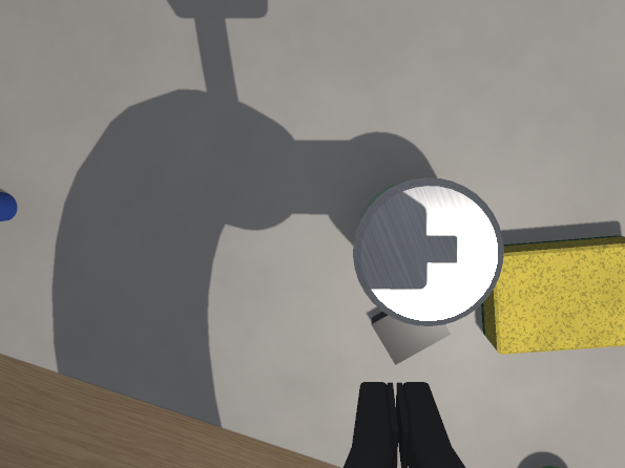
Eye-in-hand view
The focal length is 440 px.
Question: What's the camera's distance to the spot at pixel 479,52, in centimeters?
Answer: 29.9

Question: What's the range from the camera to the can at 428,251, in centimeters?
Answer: 20.9

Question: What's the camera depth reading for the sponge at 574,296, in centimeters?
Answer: 26.8

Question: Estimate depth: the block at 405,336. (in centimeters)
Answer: 30.8

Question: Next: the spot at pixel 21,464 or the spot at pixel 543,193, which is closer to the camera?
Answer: spot at pixel 543,193

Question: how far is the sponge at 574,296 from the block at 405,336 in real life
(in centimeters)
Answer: 11.3

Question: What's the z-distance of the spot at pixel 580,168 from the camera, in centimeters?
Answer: 29.7

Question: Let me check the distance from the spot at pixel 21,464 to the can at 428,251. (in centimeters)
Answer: 150.2

